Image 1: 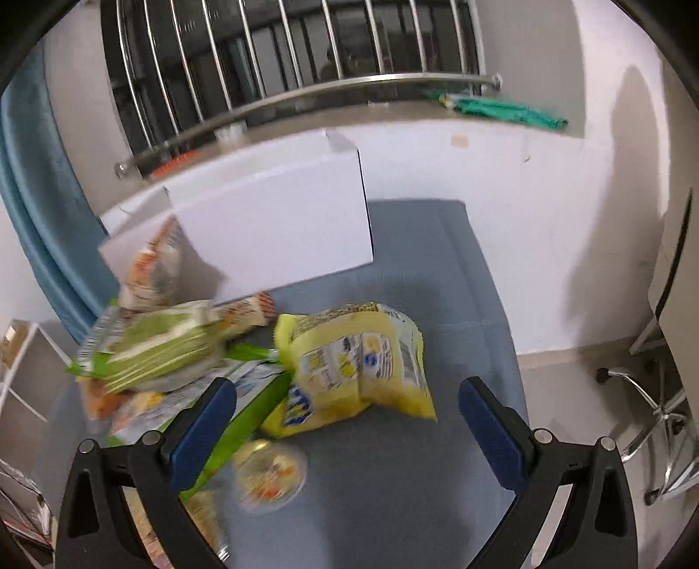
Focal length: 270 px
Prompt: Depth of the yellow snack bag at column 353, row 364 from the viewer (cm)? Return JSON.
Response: {"estimate_cm": 14.0}

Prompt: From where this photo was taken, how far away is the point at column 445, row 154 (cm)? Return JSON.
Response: {"estimate_cm": 37.0}

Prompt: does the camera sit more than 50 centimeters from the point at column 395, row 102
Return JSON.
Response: {"estimate": true}

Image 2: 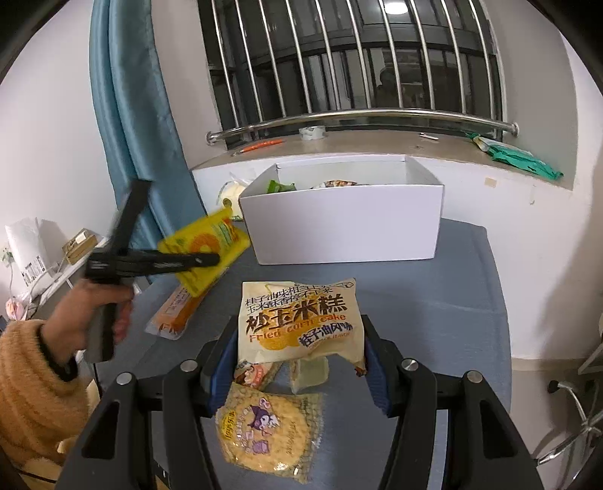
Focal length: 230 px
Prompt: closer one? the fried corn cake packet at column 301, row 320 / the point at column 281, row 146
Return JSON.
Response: {"estimate": "fried corn cake packet at column 301, row 320"}

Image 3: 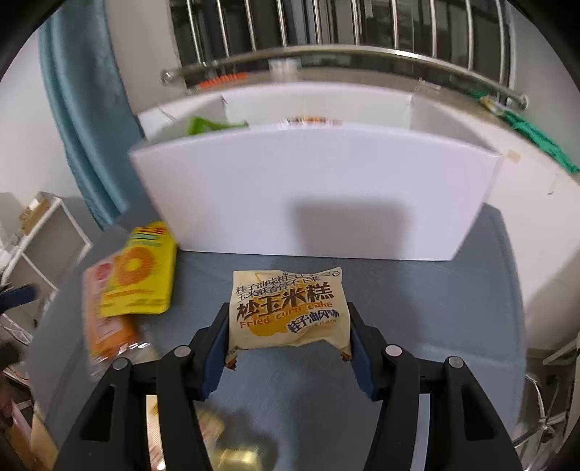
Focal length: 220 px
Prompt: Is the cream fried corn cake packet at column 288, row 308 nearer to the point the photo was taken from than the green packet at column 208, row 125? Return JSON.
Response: {"estimate": true}

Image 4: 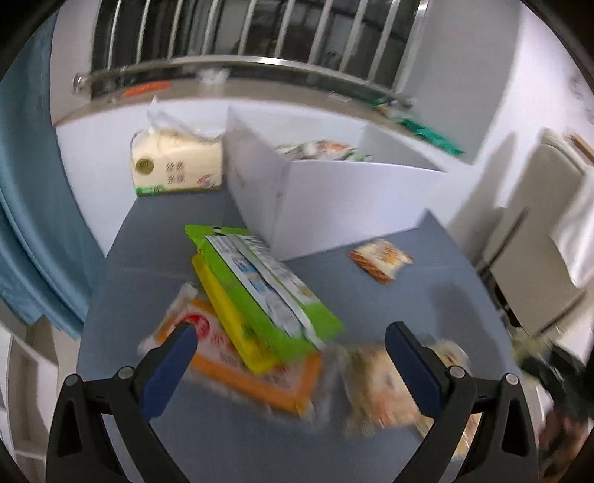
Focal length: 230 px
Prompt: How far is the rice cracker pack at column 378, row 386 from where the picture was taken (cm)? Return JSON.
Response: {"estimate_cm": 15.7}

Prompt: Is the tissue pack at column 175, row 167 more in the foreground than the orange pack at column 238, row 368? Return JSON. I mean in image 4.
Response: {"estimate": false}

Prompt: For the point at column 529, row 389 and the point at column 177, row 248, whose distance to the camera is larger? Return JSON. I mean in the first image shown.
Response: {"estimate": "point at column 529, row 389"}

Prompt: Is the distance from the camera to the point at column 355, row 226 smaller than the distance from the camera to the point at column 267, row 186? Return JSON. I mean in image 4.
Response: {"estimate": false}

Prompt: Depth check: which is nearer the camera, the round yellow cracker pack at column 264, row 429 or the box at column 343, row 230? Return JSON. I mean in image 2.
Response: {"estimate": "round yellow cracker pack"}

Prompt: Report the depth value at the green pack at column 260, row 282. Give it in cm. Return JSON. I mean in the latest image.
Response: {"estimate_cm": 16.9}

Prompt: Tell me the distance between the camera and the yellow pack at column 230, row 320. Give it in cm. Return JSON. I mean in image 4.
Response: {"estimate_cm": 16.4}

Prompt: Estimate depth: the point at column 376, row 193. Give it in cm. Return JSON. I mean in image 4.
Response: {"estimate_cm": 23.6}

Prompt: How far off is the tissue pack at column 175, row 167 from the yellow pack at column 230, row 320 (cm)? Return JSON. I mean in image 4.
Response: {"estimate_cm": 22.6}

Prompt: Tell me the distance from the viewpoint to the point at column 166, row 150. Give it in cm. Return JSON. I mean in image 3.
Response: {"estimate_cm": 13.0}

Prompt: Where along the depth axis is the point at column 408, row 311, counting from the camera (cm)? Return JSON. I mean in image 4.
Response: {"estimate_cm": 24.0}

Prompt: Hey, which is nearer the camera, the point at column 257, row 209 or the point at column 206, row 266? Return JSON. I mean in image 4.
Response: {"estimate": "point at column 206, row 266"}

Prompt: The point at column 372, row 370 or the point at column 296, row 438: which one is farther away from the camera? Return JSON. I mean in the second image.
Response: {"estimate": "point at column 296, row 438"}

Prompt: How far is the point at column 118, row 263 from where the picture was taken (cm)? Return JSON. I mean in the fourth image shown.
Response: {"estimate_cm": 19.7}

